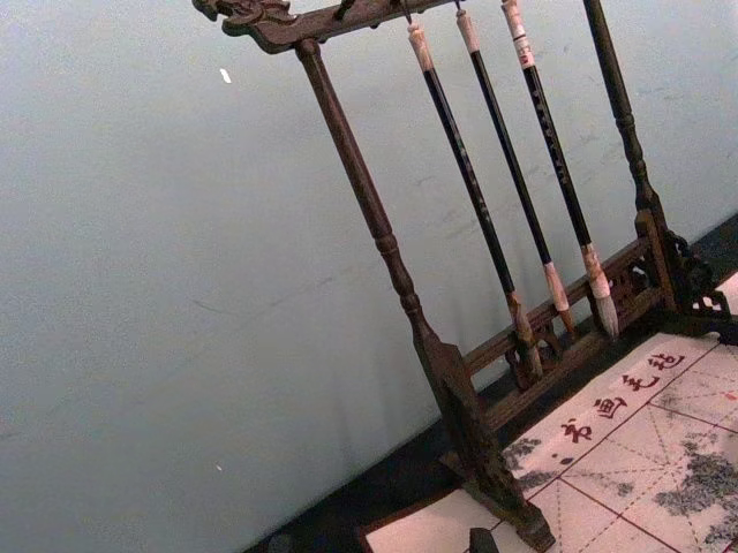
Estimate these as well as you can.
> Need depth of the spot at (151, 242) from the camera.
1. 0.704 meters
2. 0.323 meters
2
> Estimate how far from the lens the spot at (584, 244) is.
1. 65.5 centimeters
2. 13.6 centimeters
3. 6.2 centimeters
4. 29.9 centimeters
4
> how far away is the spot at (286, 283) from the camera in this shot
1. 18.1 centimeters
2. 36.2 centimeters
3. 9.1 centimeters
2
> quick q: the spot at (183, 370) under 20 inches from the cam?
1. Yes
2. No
1
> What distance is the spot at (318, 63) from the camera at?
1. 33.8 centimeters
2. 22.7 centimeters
2
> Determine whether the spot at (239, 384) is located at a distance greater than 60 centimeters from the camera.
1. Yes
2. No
2
